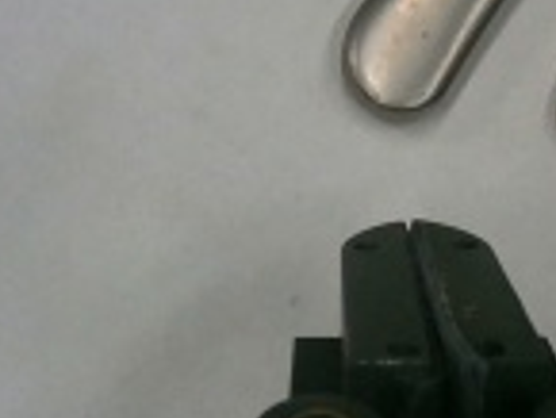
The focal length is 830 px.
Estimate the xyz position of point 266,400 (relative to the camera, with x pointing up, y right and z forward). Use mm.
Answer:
(-27, -1, 116)

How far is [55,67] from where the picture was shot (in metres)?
0.128

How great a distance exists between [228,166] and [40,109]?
0.096 ft

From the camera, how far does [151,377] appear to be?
0.117 meters

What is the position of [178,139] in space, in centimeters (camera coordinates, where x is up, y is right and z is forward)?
(1.0, -1.5, 12.5)

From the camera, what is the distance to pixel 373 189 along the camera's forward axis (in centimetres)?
12.3

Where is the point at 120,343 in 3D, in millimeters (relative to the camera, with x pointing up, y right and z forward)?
(-19, -22, 118)

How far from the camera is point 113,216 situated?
0.123 metres

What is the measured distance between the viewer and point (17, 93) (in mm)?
127

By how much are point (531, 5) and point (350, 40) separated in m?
0.030

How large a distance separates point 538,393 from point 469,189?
57 millimetres

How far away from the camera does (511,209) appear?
123 mm

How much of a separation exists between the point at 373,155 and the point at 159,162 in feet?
0.105

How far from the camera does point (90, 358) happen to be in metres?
0.118

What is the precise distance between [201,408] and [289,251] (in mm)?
25

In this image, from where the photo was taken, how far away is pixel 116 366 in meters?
0.117

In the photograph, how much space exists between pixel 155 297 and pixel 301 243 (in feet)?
0.073

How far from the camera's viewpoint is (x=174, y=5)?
0.131 meters
